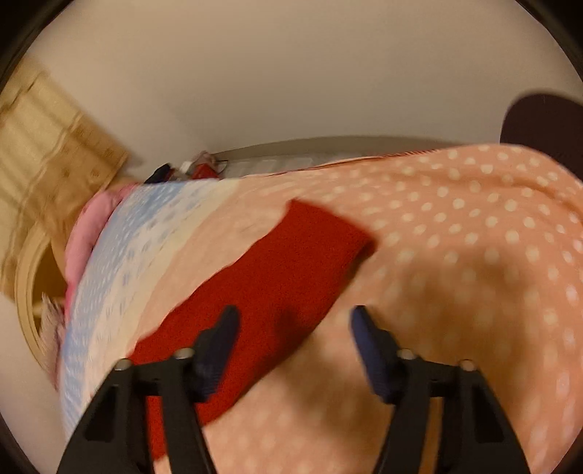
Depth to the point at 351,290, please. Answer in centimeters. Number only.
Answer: 14.7
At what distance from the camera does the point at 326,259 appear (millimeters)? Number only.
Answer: 162
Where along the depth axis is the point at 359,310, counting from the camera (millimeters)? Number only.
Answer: 105
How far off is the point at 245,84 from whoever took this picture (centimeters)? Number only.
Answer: 89.6
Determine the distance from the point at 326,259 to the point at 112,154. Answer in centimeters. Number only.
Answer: 171.0
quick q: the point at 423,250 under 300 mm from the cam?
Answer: yes
